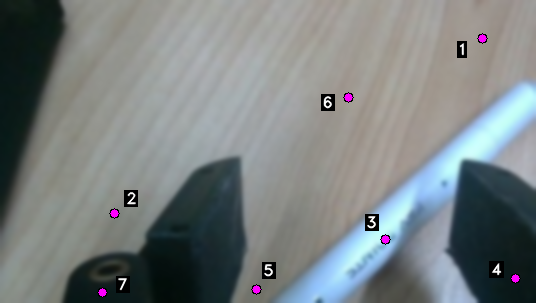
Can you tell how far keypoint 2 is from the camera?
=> 0.127 m
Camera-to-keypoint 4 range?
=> 0.071 m
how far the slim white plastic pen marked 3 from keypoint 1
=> 0.092 m
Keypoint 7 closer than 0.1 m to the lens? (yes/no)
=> yes
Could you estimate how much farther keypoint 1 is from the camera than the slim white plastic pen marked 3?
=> 0.042 m
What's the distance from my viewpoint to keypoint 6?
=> 0.144 m
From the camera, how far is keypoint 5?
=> 0.113 m
